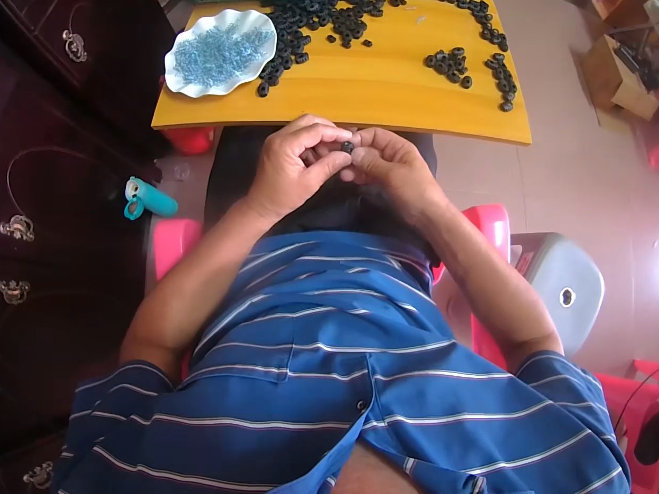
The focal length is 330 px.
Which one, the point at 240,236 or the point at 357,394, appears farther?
the point at 240,236

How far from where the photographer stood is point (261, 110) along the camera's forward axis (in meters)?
0.43

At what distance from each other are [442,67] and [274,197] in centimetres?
33.5

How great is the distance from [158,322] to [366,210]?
304mm

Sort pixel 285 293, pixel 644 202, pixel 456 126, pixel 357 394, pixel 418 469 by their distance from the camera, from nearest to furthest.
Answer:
pixel 418 469, pixel 357 394, pixel 285 293, pixel 456 126, pixel 644 202

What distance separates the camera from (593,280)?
1.911 ft

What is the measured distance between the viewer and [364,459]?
0.566ft

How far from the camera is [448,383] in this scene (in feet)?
0.76

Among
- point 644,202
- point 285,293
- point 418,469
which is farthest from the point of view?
point 644,202

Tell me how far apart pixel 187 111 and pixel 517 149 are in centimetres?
101.6

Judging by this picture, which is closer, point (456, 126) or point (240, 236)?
point (240, 236)

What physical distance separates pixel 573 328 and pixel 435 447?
2.094 feet

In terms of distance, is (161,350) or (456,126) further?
(456,126)

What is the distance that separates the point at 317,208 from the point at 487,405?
1.040 ft

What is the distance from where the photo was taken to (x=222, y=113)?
0.43 metres

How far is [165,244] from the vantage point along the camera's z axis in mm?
397

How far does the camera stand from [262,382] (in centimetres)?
21.6

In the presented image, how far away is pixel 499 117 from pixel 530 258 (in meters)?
0.36

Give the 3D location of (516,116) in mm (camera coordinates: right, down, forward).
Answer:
(293, -201, 420)

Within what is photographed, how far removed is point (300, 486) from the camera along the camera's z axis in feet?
0.43

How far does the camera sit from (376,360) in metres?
0.26

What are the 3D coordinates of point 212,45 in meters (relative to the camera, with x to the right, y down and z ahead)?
(-0.193, -0.318, 0.425)

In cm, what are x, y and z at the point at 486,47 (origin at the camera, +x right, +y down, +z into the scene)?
(27.3, -34.7, 44.4)
